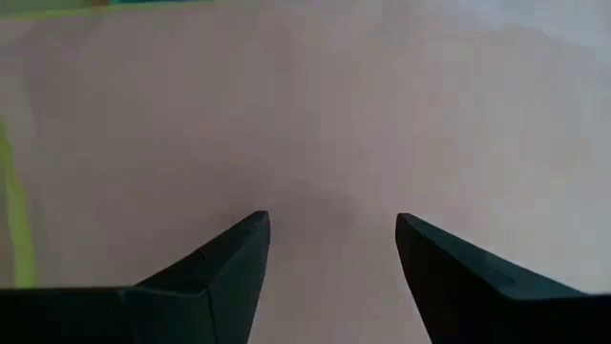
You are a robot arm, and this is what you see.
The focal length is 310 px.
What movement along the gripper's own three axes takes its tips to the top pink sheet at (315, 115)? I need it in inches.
0.3 inches left, then 1.4 inches up, then 0.9 inches forward.

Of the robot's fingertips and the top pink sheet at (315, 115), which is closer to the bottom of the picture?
The robot's fingertips.

